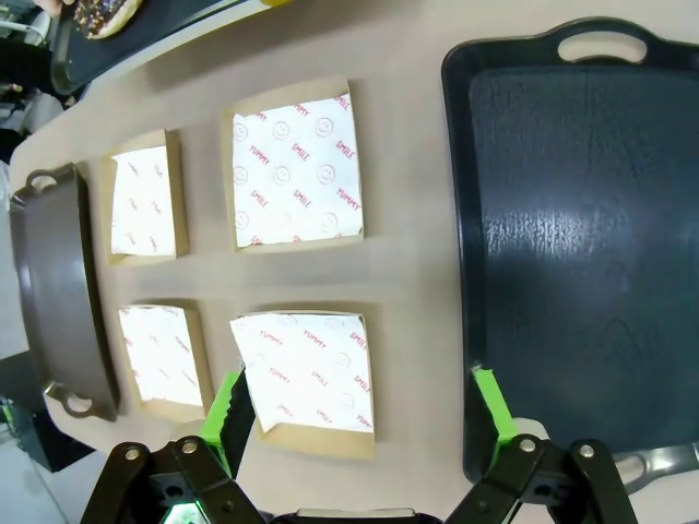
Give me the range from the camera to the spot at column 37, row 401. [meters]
~1.030 m
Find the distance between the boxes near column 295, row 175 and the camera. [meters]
~0.364 m
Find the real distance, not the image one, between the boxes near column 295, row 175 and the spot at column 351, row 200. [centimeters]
~6.1 cm
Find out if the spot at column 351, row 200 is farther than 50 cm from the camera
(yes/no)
no
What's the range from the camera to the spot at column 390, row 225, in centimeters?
~34.2 cm
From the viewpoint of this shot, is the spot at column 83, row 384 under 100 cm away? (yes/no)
yes
